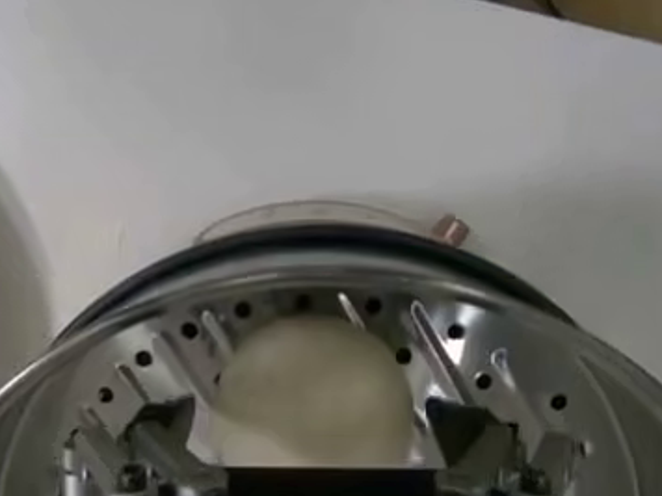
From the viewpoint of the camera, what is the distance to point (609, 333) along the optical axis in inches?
16.14

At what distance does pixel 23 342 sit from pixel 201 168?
16.4 cm

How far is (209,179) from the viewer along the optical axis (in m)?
0.372

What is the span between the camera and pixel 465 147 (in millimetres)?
383

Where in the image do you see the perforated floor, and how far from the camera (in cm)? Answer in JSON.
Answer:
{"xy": [529, 378], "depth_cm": 27.4}

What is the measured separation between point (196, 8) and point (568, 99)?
23.0cm

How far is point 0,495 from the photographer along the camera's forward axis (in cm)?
24.4

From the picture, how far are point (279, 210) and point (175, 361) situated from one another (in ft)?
0.477

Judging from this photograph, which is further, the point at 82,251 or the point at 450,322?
the point at 82,251

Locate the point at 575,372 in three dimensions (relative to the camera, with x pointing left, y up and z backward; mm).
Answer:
(-106, -55, -272)

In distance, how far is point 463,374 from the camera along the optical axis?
269 mm

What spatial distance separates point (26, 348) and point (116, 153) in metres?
0.142

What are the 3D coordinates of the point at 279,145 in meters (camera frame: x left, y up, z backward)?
(0.032, 0.062, -0.373)

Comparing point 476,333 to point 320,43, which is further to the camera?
point 320,43

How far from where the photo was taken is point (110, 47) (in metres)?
0.354

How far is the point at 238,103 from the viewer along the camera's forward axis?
366mm

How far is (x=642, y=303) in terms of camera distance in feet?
1.344
